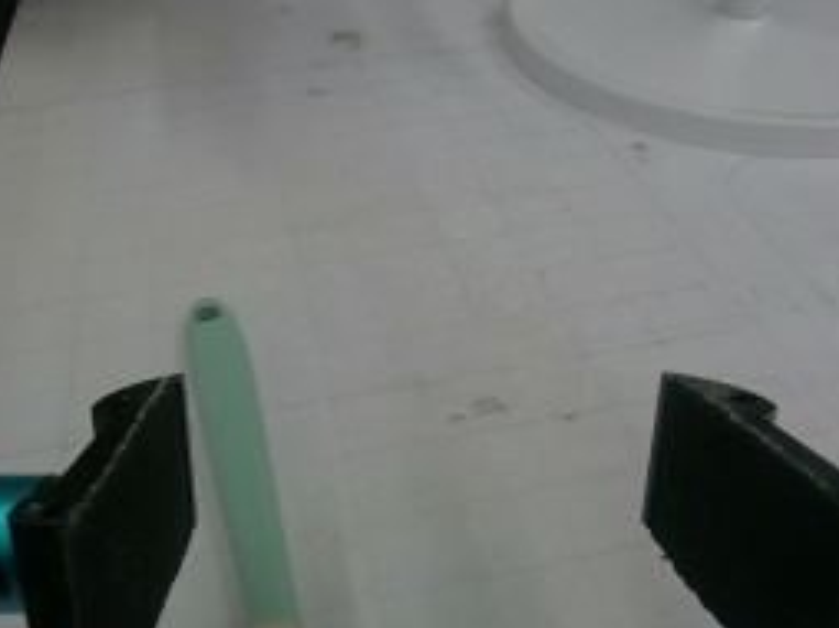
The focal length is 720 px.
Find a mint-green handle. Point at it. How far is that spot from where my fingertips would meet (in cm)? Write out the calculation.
Where the fingertips would meet: at (404, 437), depth ≈ 11.2 cm
Mint-green handle: at (222, 371), depth ≈ 20.0 cm
Ahead = object depth − fingertip depth = 20.0 − 11.2 = 8.8 cm
Right of the fingertips ≈ -4.3 cm
Down from the fingertips ≈ -1.3 cm
Straight-line distance = √(ahead² + right² + down²) = √(8.8² + (-4.3)² + (-1.3)²) = 9.9 cm
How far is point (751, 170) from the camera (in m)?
0.258
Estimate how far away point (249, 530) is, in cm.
16.7
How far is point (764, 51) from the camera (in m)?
0.297
